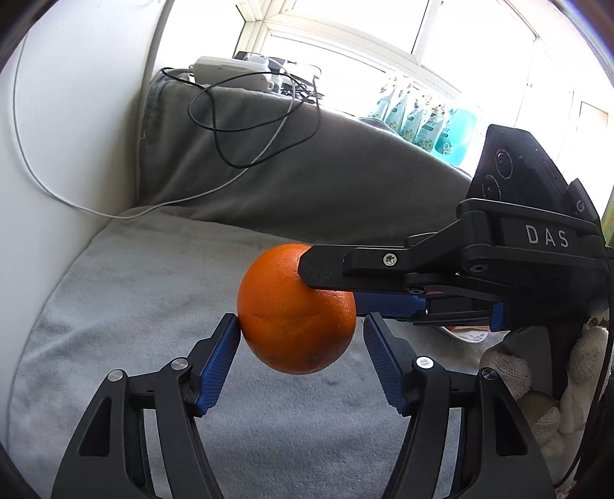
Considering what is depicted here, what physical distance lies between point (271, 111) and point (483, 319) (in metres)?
0.322

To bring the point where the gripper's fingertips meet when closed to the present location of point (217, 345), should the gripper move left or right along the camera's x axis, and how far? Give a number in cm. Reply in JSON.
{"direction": "left", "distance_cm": 3.4}

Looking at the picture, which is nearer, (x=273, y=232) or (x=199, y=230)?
(x=199, y=230)

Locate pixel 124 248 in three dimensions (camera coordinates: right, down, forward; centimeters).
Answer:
(-21.9, -0.8, 23.0)

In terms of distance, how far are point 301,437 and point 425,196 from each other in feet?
1.278

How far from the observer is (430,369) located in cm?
6.8

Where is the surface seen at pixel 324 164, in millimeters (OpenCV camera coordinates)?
(31, -130, 321)

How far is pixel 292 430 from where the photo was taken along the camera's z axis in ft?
0.482

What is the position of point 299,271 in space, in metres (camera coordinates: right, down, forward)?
(-0.001, 0.007, 0.100)

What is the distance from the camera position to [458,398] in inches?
2.25

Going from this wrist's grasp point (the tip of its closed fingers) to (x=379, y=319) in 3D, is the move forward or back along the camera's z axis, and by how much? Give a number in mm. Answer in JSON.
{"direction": "back", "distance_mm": 24}

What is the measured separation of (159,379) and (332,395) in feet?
0.541

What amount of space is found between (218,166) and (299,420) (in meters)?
0.330

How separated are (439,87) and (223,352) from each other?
52.01 inches

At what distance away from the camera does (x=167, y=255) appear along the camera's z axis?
0.816 ft

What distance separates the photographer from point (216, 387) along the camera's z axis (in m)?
0.075

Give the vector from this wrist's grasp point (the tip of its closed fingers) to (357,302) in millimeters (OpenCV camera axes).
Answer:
(35, -5, 15)

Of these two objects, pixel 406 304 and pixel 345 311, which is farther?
pixel 406 304

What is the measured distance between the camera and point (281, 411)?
159mm

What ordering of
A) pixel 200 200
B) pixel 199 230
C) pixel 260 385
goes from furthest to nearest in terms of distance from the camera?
pixel 200 200, pixel 199 230, pixel 260 385

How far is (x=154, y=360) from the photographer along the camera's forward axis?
154mm

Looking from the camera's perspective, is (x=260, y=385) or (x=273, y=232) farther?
(x=273, y=232)

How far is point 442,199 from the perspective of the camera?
0.365m

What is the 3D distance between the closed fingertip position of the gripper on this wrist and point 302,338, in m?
0.034

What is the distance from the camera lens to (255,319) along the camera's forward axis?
0.102 meters

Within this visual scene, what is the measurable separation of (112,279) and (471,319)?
0.321 metres

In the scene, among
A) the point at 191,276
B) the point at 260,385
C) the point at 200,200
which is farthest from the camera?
the point at 200,200
